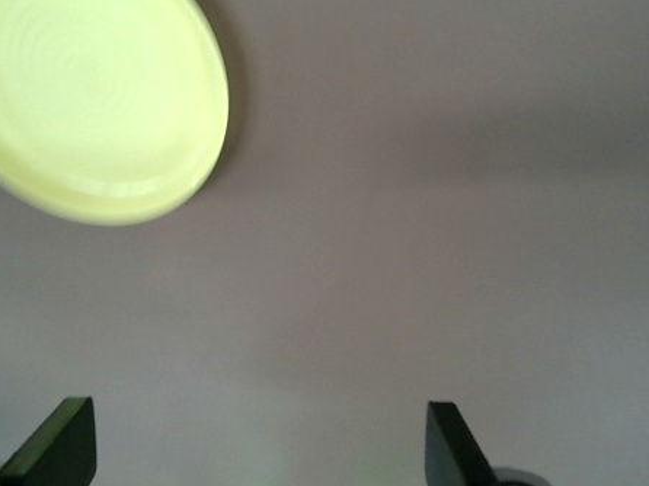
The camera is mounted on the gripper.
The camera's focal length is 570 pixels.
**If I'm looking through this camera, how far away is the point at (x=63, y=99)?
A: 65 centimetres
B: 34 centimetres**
B: 34 centimetres

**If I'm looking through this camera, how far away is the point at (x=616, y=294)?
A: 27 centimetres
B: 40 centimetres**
B: 40 centimetres

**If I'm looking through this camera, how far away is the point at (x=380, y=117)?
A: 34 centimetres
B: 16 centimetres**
A: 34 centimetres

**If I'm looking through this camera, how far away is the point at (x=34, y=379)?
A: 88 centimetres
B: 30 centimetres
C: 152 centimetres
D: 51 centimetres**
D: 51 centimetres

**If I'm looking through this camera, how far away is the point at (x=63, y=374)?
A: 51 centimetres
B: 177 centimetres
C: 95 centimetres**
A: 51 centimetres

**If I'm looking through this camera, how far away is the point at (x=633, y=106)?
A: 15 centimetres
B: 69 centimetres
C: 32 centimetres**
C: 32 centimetres

